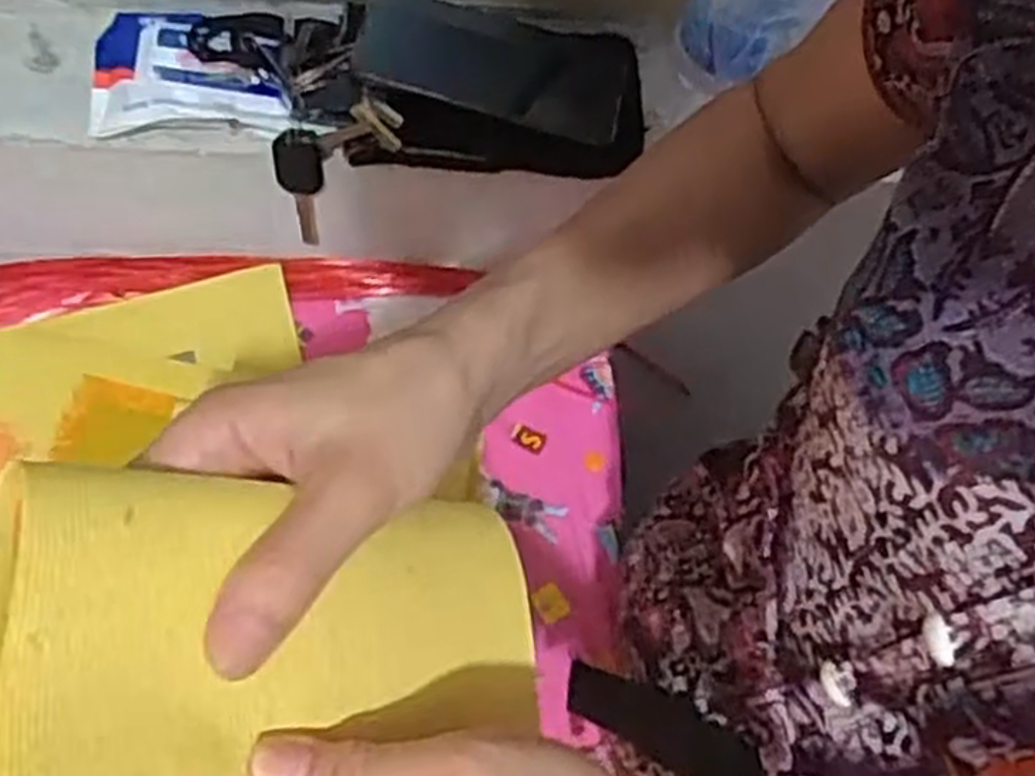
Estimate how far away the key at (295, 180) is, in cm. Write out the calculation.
Endpoints: (305, 129), (305, 245)
Real size ≈ 7.5 cm
Apparent size = 245 − 129 = 116 px
Focal length ≈ 1060 px
Depth = focal length × real size ÷ apparent size = 1060 × 7.5 ÷ 116 = 68.5 cm
